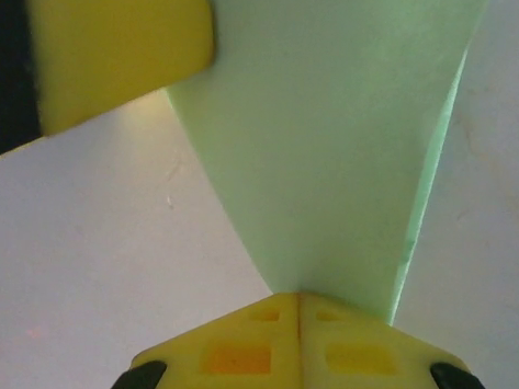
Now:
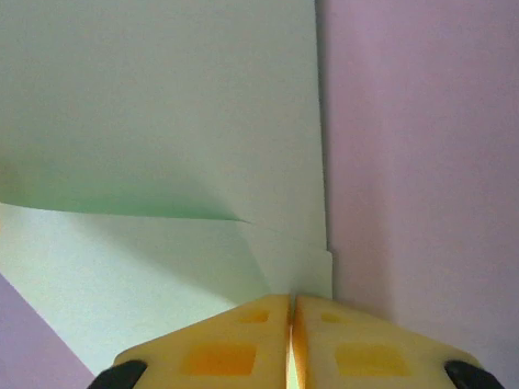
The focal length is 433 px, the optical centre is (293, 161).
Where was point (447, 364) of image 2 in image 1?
on the gripper
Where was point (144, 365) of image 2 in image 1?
on the gripper
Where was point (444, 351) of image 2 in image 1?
on the gripper
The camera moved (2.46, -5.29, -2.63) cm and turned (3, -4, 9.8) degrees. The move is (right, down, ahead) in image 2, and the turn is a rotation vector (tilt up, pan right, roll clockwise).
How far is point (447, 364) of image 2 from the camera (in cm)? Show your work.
In image 1: it moves with the camera, so can't triangulate
Depth ≈ 6.3 cm
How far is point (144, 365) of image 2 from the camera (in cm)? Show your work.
In image 1: it moves with the camera, so can't triangulate
Depth ≈ 6.3 cm
